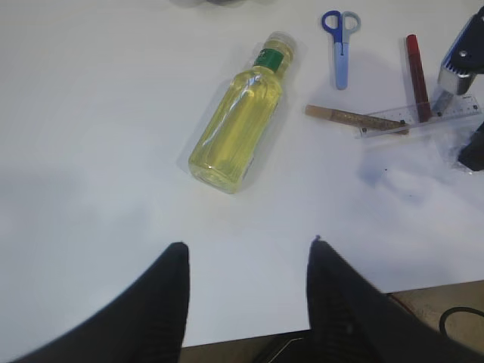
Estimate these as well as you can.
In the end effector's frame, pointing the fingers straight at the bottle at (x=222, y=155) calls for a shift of 2.5 cm to the left and 5.3 cm down.
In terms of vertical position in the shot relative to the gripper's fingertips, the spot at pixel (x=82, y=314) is further down.
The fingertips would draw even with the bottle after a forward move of 26.6 cm.
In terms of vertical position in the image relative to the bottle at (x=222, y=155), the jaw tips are further down.
